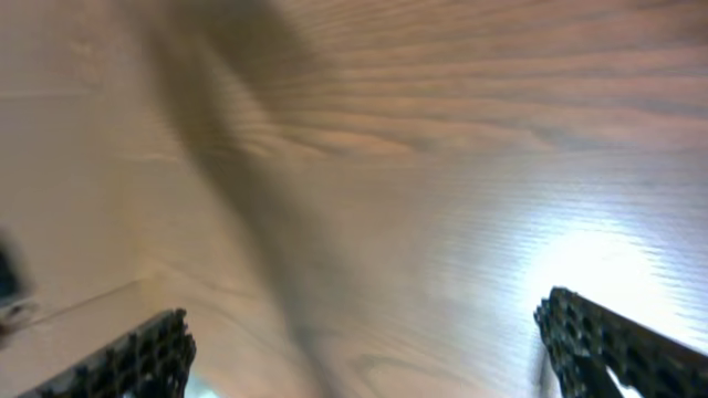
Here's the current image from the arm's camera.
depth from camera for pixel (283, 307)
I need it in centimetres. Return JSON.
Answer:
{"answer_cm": 41.0}
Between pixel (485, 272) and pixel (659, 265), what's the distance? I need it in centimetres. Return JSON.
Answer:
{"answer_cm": 8.8}
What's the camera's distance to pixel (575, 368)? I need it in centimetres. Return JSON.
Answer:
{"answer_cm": 7.1}
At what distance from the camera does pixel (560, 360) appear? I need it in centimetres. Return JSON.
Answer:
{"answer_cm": 7.6}
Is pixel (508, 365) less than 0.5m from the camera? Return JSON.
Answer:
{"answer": true}
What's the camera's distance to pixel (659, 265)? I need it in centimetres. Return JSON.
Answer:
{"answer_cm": 17.0}
